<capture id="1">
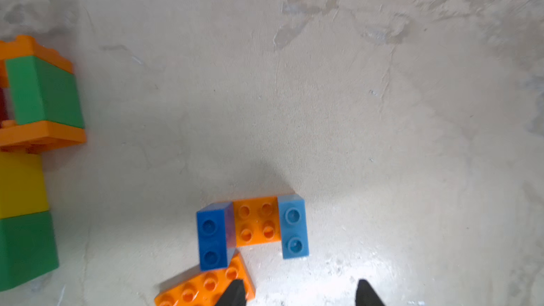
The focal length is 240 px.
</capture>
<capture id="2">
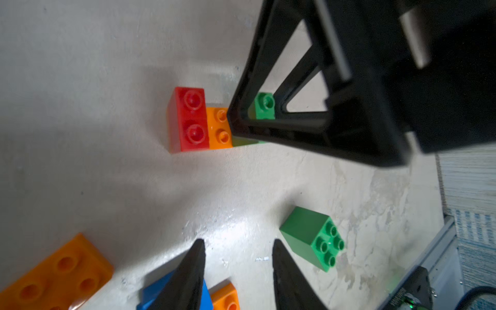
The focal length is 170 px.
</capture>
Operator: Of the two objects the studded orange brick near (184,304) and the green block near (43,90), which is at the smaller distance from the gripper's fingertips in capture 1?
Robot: the studded orange brick
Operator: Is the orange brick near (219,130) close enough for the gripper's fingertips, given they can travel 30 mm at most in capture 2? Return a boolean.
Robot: false
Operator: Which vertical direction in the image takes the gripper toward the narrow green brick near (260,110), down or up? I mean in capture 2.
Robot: up
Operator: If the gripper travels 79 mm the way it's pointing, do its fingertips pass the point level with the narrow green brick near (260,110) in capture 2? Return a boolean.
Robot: true
